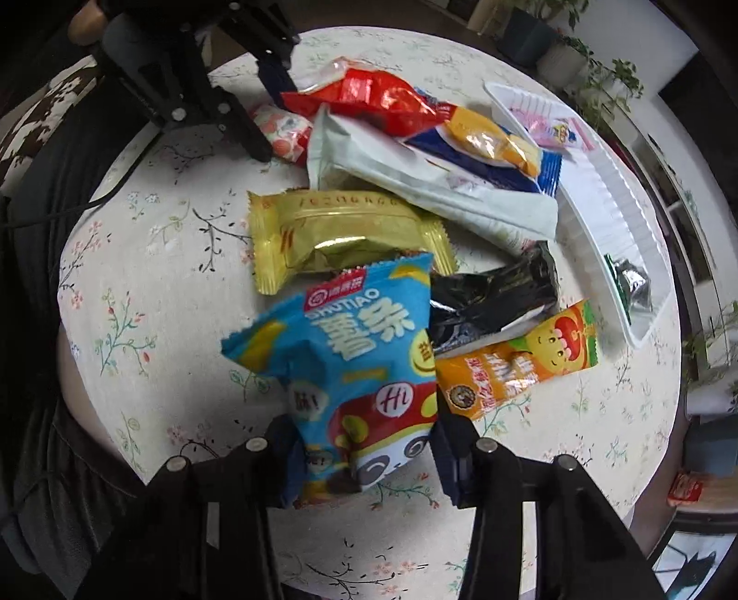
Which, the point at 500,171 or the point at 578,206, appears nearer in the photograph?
the point at 500,171

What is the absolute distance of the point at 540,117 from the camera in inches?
7.29

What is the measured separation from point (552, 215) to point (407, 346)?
14.8cm

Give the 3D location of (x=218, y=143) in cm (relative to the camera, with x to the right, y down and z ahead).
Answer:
(-10.2, -11.9, 14.2)

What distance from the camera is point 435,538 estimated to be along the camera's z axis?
4.44 inches

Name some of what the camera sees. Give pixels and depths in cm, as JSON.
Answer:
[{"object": "blue panda bag", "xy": [351, 365], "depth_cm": 7.3}, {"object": "white tray", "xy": [595, 194], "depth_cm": 21.2}, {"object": "orange packet", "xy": [517, 360], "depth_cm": 11.7}, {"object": "gold packet", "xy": [337, 231], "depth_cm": 9.6}]

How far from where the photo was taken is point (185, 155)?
136 millimetres

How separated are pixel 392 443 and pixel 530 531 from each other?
14.1cm

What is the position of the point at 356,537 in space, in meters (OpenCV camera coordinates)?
(-0.007, 0.105, 0.107)

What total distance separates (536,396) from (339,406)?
13.1 cm

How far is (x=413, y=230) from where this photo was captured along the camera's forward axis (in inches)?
4.30

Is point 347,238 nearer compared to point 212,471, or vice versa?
point 212,471

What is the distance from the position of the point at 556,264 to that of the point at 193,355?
0.23m

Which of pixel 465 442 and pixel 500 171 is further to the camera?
pixel 500 171

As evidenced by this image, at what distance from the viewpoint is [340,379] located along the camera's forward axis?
74mm

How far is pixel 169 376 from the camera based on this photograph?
0.11 m

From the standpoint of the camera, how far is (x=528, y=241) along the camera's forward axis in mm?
141

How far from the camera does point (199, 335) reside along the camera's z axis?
11.5cm
